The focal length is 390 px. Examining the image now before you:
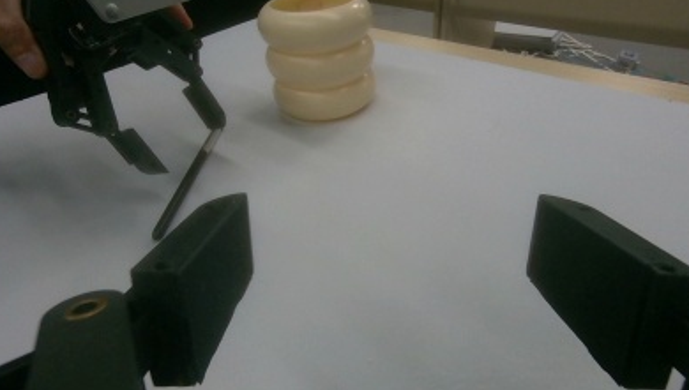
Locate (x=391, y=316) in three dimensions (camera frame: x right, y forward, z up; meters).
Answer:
(0.025, 0.204, -0.065)

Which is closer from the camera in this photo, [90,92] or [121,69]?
[90,92]

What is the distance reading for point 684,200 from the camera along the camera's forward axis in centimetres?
24.6

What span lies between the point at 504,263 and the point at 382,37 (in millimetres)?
484

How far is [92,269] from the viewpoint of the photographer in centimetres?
24.8

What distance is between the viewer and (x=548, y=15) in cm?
138.9

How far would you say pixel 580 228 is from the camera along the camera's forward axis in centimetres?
8.4

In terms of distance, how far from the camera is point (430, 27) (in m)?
1.473

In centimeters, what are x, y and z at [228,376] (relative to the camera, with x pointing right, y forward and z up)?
(-5.6, 18.8, -8.8)

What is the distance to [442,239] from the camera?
241mm

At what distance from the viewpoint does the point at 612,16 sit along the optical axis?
51.45 inches

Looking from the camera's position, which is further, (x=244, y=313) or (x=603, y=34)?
(x=603, y=34)

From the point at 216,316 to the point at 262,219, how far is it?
192mm

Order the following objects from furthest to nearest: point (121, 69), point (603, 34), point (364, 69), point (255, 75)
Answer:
point (603, 34)
point (121, 69)
point (255, 75)
point (364, 69)

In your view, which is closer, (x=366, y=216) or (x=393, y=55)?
(x=366, y=216)

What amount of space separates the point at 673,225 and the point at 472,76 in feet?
0.802

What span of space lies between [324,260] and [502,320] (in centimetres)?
10.5

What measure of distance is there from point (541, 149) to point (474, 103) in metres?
0.090

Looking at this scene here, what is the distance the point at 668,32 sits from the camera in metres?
1.250

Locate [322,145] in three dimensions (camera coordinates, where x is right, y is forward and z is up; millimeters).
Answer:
(-19, 336, 43)

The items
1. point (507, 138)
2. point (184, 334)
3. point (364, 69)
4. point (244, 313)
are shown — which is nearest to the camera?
point (184, 334)

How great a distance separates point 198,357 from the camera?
7.3 centimetres

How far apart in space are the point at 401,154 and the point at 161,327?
10.40 inches
